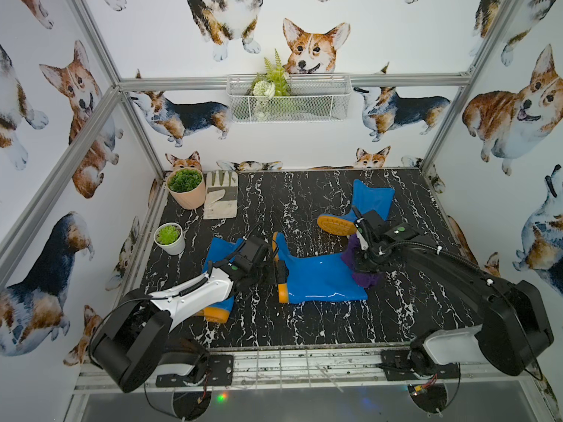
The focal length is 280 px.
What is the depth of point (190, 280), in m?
0.551
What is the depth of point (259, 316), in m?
0.848
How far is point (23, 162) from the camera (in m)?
0.595
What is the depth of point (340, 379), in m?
0.752
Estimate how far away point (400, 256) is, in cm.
59.5
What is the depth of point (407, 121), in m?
1.106
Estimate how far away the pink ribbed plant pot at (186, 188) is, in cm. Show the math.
True size ~ 16.8 cm
Opposite edges: (186, 167), (186, 210)
Apparent size = 210 - 167 = 43 px
Distance = focal length * true size / apparent size = 280 * 16.8 / 43 = 109.4 cm
